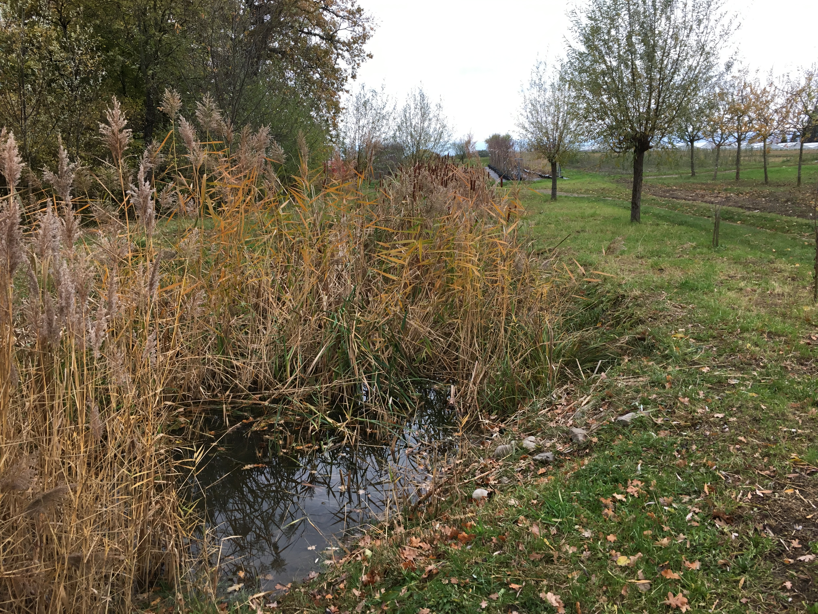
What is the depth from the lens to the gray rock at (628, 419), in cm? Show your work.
Edge pixels: (616, 421), (638, 413)
Physical size parallel to the image plane ≈ 16.8 cm
Size in pixels = √((638 − 616)² + (421 − 413)²) = 23 px
Focal length ≈ 510 px
Distance from the camera = focal length × physical size ÷ size in pixels = 510 × 16.8 ÷ 23 = 372.5 cm
